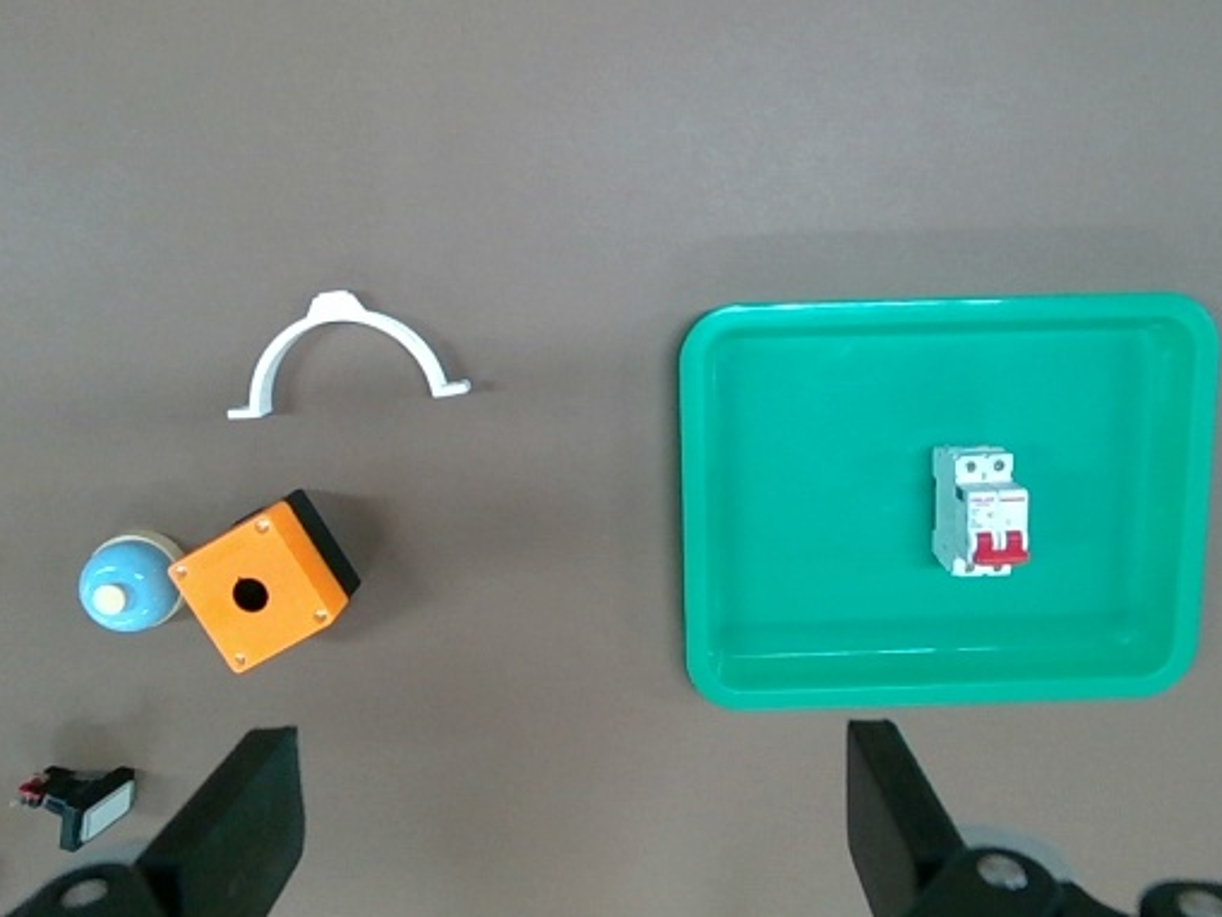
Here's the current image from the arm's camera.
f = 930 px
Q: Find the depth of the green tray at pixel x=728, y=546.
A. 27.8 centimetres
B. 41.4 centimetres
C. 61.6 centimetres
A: C
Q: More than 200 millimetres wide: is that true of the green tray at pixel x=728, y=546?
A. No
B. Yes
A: B
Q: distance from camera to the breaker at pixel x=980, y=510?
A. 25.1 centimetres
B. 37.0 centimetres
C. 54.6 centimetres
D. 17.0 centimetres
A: C
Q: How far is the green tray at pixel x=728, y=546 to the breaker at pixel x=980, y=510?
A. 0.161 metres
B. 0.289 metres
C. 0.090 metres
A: A
